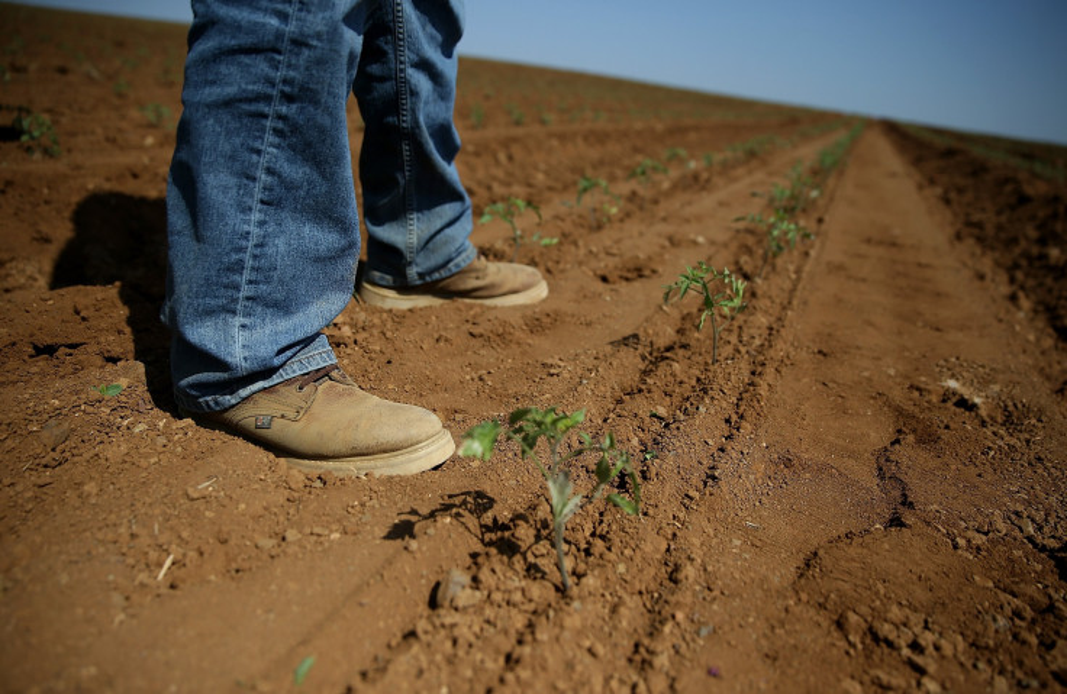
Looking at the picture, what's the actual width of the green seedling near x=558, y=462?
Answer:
My estimate is 5.4 in.
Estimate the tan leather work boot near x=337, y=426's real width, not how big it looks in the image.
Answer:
Looks like 3.6 in.
